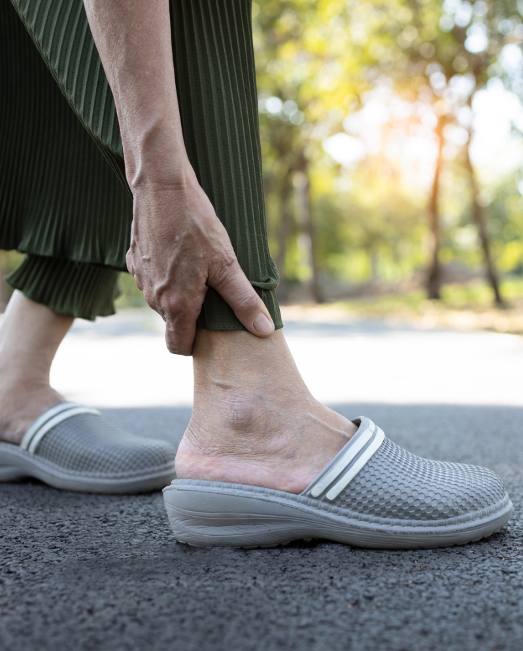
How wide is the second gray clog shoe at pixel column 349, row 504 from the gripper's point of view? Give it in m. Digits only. 0.093
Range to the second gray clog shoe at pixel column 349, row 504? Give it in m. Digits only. 0.715
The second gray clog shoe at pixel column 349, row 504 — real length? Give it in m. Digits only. 0.254
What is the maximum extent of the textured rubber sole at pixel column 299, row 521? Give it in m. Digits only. 0.256
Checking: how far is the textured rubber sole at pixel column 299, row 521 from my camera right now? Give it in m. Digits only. 0.713
